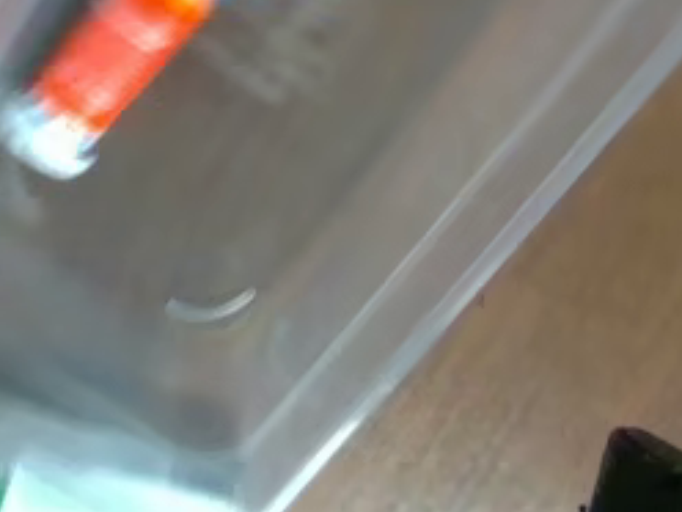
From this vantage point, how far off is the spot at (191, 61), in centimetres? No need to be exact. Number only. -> 29
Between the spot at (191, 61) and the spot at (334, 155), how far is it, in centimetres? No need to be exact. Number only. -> 6
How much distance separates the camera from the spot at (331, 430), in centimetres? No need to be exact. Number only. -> 34
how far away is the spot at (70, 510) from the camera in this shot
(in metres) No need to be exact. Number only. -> 0.31
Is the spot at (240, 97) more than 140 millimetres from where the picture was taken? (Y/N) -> Y
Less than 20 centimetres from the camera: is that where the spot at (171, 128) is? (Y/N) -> N
